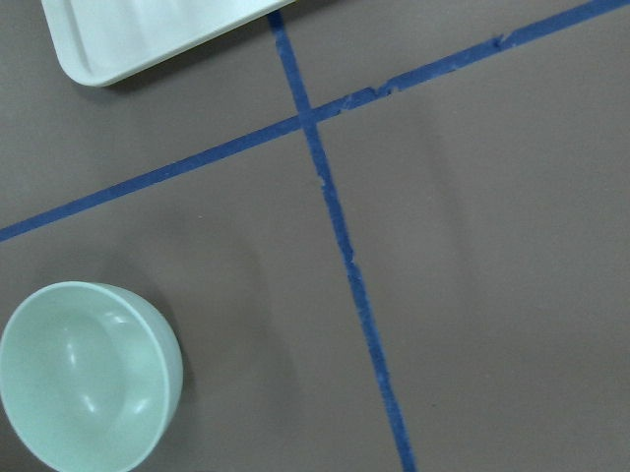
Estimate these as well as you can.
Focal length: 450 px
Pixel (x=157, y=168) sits 34.6 centimetres from the camera.
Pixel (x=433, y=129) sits 29.8 centimetres from the camera.
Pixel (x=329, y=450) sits 32.8 centimetres from the camera.
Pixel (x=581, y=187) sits 28.1 centimetres from the camera.
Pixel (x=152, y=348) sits 34.4 centimetres from the camera.
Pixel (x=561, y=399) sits 29.1 centimetres from the camera.
